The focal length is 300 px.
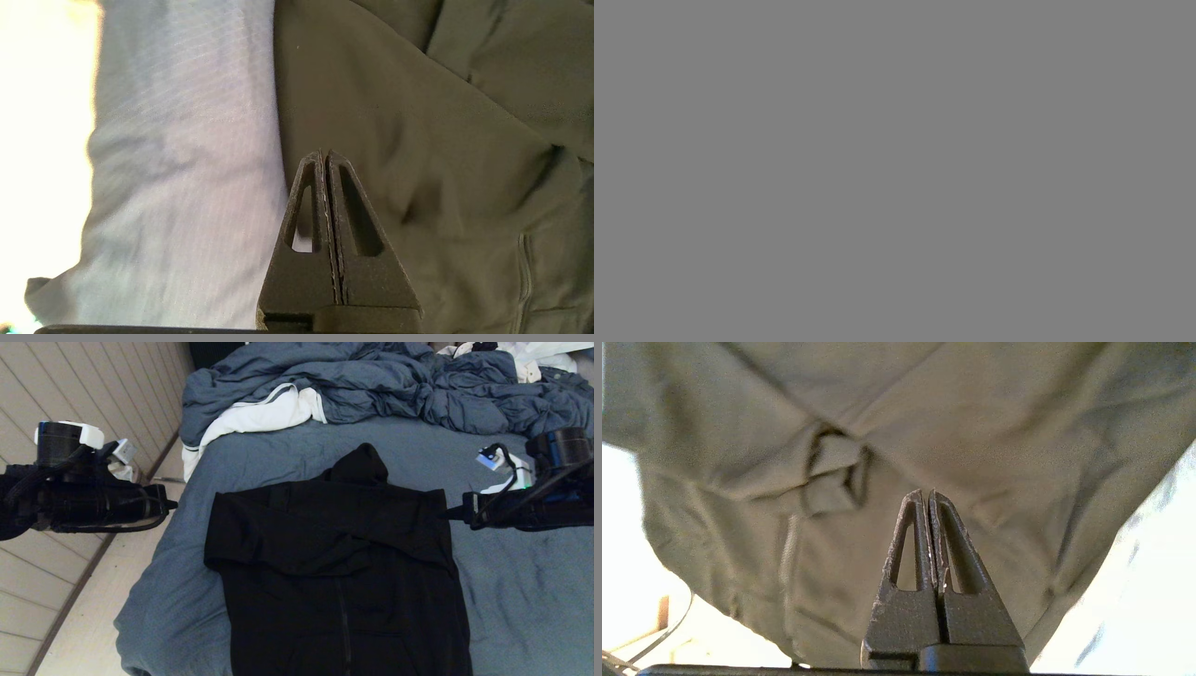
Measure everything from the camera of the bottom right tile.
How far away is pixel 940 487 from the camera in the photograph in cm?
22.5

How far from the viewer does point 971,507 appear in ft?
0.731

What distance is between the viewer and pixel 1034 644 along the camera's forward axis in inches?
9.44

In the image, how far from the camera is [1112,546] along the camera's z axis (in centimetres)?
21.7
